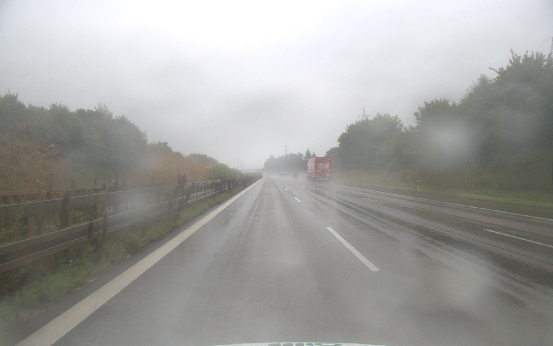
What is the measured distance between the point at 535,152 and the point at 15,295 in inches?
1408

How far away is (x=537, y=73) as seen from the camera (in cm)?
3676

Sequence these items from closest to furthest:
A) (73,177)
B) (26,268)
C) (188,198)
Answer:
1. (26,268)
2. (73,177)
3. (188,198)

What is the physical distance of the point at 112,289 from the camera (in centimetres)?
600

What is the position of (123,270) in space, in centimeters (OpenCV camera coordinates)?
(-241, 147, 712)

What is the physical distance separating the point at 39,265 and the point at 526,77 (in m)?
39.5

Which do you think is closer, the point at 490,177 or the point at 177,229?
the point at 177,229

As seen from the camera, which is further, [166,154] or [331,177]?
[331,177]

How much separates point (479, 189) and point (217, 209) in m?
25.6

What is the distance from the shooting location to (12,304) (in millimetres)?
5254

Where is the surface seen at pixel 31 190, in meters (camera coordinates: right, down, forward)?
(-4.99, 0.38, 9.29)

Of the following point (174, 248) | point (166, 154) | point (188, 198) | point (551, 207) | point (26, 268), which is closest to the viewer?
point (26, 268)

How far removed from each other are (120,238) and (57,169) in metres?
1.93

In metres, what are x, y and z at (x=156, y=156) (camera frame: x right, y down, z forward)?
(-5.36, -0.58, 20.04)

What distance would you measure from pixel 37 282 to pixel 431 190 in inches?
1473

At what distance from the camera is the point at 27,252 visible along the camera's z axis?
19.0ft

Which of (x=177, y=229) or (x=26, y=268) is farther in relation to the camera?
(x=177, y=229)

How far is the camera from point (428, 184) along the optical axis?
4849 centimetres

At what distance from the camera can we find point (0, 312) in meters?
4.89

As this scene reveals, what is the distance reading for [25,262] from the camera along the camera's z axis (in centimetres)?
561

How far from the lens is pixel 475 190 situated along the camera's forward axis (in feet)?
122

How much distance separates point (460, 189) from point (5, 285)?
39220mm

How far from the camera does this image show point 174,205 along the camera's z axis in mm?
12972
